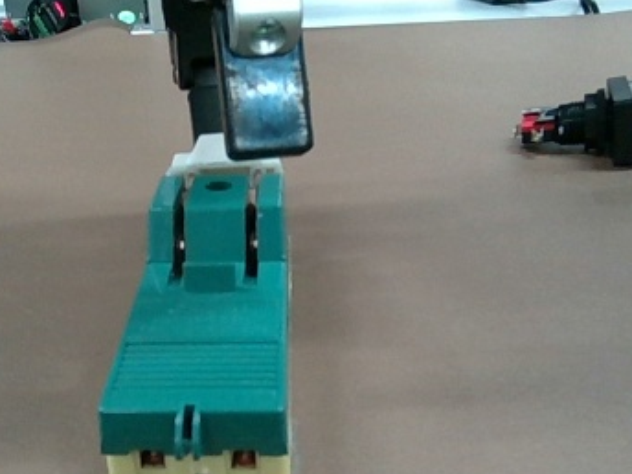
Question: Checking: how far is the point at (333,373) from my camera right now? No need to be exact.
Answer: 21 cm

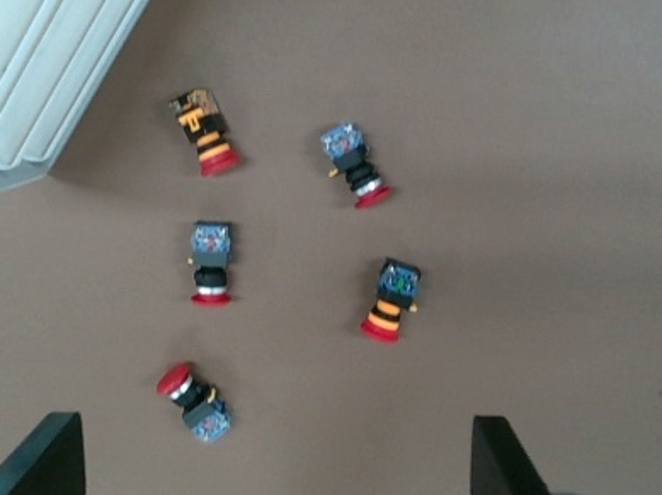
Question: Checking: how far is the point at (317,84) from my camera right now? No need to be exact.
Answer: 60 cm

